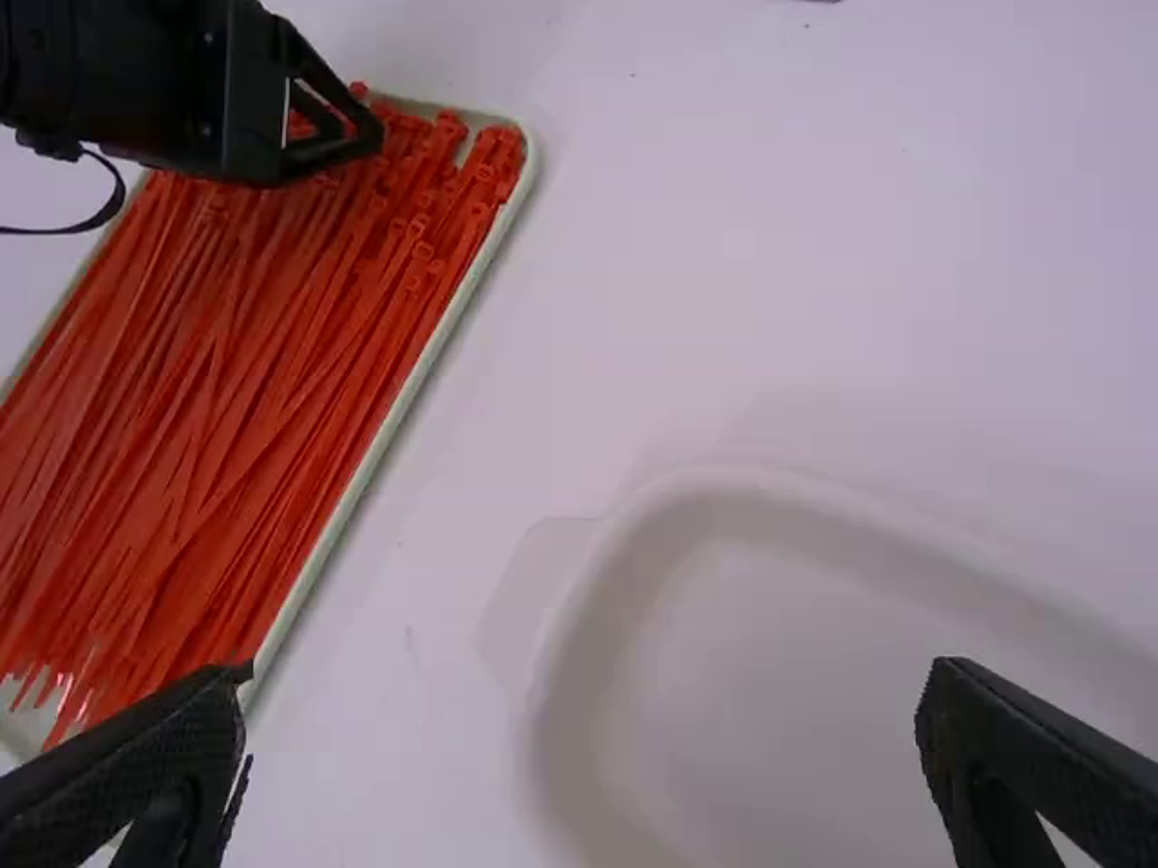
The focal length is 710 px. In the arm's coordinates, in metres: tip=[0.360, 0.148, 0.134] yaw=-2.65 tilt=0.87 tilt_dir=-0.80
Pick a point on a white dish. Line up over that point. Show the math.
White dish: at (815, 516)
Going straight down, the gripper lands at: (740, 713)
Error right in the picture ~ 0.033 m
Error up in the picture ~ 0.059 m
Picture right, in the arm's axes = (cos(yaw), sin(yaw)) = (cos(-2.65), sin(-2.65)) = (-0.882, -0.472)
Picture up, in the arm's axes = (-sin(yaw), cos(yaw)) = (0.472, -0.882)
Move = error right * picture right + error up * picture up = 0.033 * (-0.882, -0.472) + 0.059 * (0.472, -0.882) = (-0.001, -0.068) m
Target = tip + move = (0.360, 0.148) + (-0.001, -0.068) = (0.359, 0.080) m
Length of the move = sqrt((-0.001)**2 + (-0.068)**2) = 0.068 m
Lined up before the move (within 0.02 m)? 0.068 >= 0.02, so no
